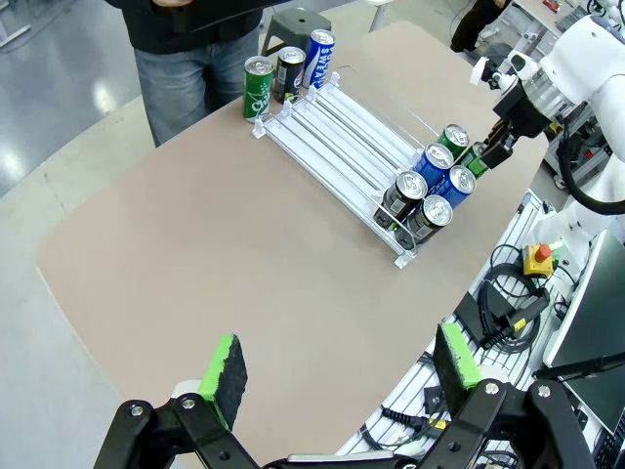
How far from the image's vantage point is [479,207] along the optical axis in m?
0.703

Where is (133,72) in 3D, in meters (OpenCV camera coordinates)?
(-1.071, -0.995, 1.766)

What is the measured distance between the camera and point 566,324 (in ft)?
2.435

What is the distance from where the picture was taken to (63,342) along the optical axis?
118.4 centimetres

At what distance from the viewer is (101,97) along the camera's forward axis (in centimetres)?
165.8

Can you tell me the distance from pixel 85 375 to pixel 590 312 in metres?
1.797

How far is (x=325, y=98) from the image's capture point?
723mm

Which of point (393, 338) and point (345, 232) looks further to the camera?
point (345, 232)

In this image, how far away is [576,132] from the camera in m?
1.975

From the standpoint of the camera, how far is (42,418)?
1.033 m

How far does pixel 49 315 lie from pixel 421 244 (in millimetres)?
1498

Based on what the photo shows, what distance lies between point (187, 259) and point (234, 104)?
33.8 centimetres

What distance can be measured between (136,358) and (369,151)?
0.565 meters

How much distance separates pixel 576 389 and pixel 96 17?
10.994 feet

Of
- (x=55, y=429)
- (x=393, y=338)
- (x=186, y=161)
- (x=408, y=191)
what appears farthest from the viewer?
(x=55, y=429)

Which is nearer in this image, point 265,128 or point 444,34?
point 265,128

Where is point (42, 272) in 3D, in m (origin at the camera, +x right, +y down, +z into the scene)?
(-0.464, 0.057, 0.481)

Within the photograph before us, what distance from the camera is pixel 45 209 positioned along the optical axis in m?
1.364

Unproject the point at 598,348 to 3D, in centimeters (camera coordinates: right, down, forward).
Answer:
(80.6, 30.8, 72.6)

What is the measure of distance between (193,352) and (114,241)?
0.227 meters

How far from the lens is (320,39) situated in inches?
24.50

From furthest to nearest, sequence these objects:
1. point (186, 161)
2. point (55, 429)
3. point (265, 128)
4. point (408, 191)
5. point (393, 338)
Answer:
point (55, 429) → point (265, 128) → point (186, 161) → point (393, 338) → point (408, 191)

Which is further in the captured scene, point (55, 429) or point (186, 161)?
point (55, 429)
